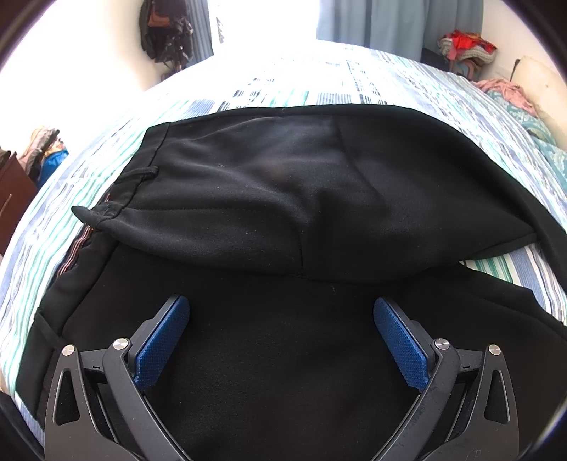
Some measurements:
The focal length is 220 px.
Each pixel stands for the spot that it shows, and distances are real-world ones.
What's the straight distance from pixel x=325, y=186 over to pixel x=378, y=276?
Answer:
~5.9 cm
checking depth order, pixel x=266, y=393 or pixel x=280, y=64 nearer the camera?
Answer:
Pixel x=266, y=393
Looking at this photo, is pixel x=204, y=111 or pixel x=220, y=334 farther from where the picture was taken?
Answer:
Pixel x=204, y=111
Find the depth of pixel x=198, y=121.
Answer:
~22.3 cm
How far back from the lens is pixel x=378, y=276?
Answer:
~10.8 cm
